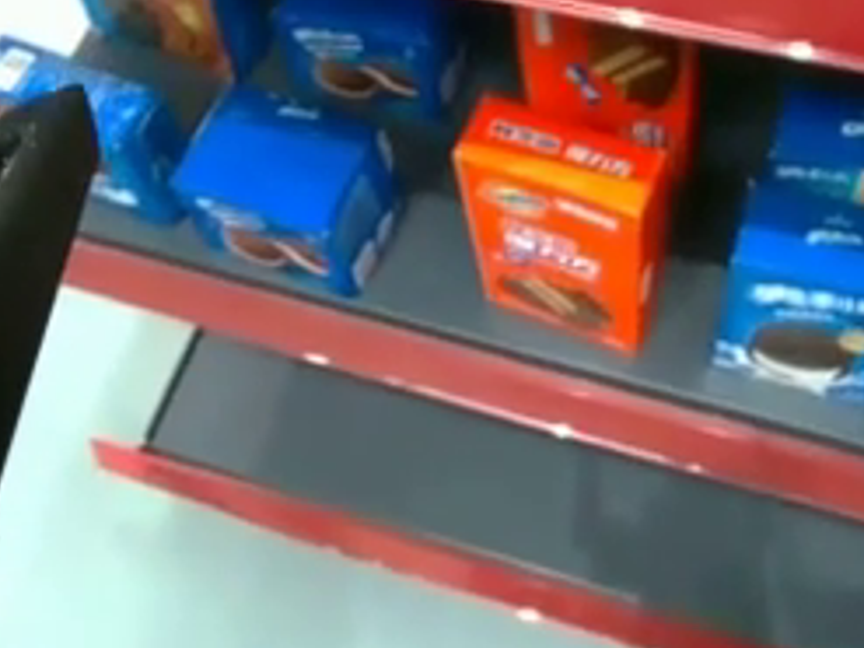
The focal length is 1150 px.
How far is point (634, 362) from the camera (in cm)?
70.1
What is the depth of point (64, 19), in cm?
158.7
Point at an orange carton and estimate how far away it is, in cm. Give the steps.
Position in the image: (606, 71)
Edges: (523, 79), (695, 113)
Size in pixels = √((695 − 523)² + (113 − 79)²) = 175 px
Physical size ≈ 10.5 cm
Distance from the camera = focal length × physical size / size in pixels = 1150 × 10.5 / 175 = 69.0 cm
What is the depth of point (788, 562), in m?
1.05
